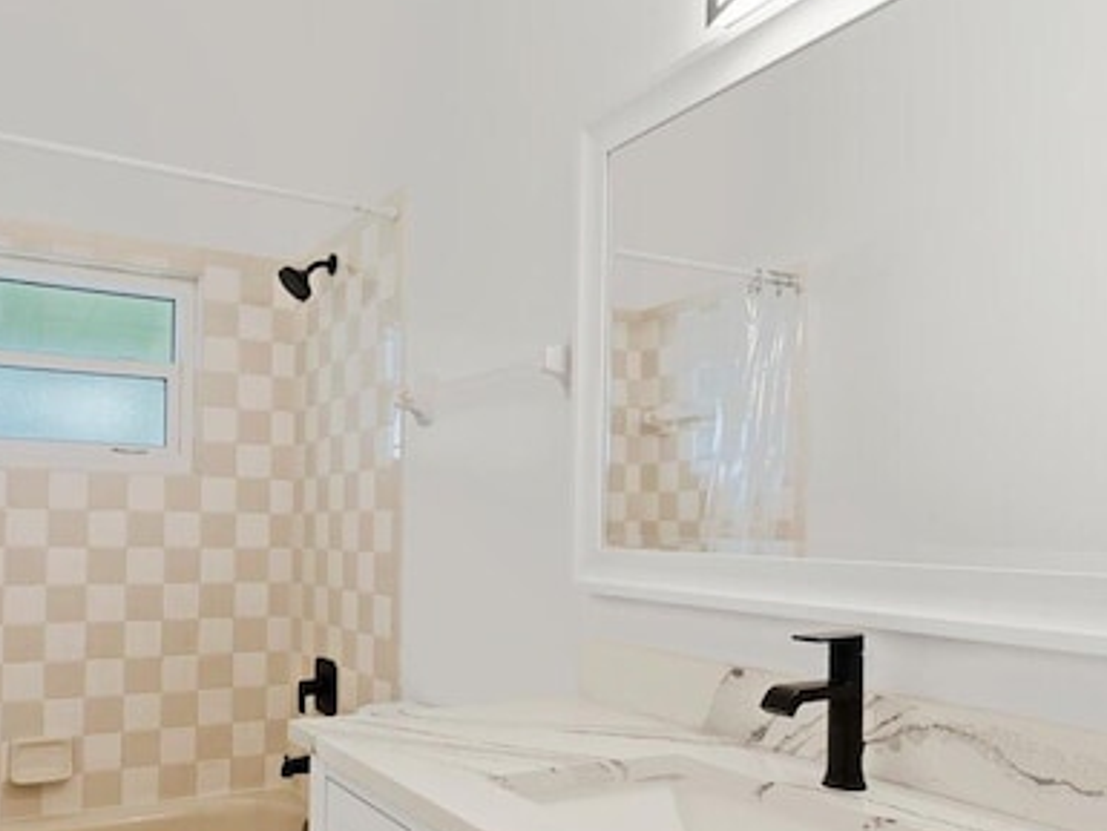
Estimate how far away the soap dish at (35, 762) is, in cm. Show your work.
Edges: (4, 762), (75, 762)
Physical size: about 19.3 cm
Size in pixels = 75 - 4 = 71 px
Focal length: about 930 px
Depth = focal length * physical size / size in pixels = 930 * 19.3 / 71 = 252.8 cm
